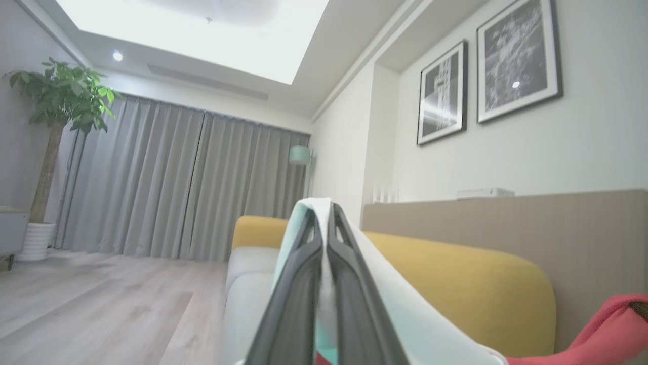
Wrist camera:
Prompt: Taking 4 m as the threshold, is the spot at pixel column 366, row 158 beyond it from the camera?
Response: no

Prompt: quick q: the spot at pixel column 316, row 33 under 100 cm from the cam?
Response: no

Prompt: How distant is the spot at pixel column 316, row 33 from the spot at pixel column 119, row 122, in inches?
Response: 105.7 in

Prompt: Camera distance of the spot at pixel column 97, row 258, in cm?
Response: 262.2 cm

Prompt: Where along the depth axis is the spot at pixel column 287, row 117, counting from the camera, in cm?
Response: 379.1 cm

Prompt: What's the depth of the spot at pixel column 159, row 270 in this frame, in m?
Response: 2.526 m

